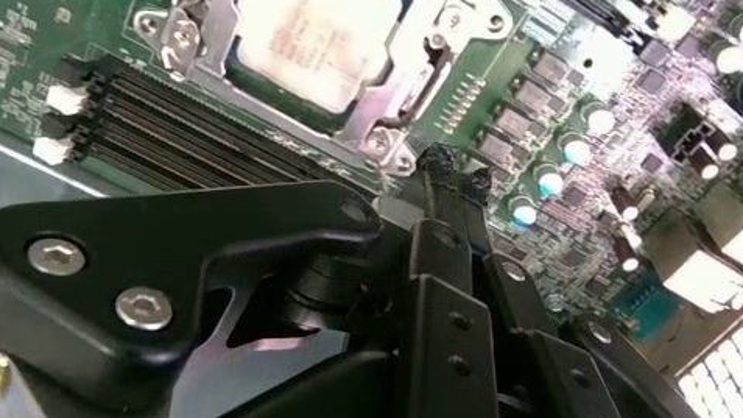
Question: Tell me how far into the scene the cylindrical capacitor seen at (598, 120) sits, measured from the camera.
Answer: 19.6 centimetres

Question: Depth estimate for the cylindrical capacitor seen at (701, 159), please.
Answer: 20.1 centimetres

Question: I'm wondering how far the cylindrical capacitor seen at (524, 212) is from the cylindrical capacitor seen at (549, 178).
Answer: 1.5 centimetres

